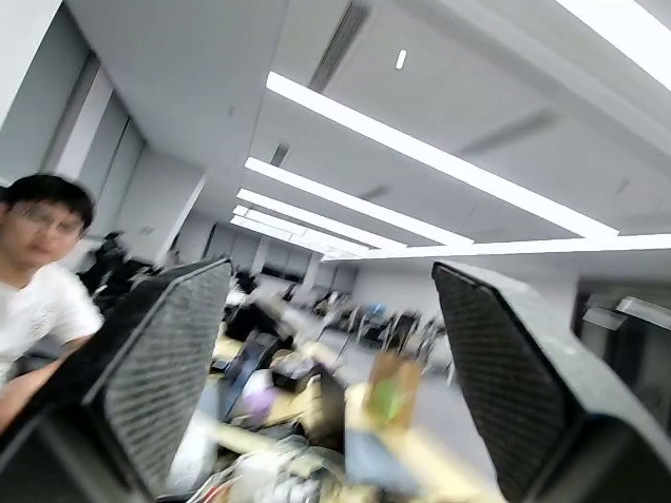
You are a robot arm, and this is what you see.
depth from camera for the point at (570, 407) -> 0.049 metres
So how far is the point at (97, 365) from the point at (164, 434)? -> 0.022 metres
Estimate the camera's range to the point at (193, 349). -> 0.073 metres
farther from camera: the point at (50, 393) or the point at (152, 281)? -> The point at (152, 281)
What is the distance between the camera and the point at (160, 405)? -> 0.061 metres
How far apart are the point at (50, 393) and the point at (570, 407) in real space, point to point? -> 0.078 metres
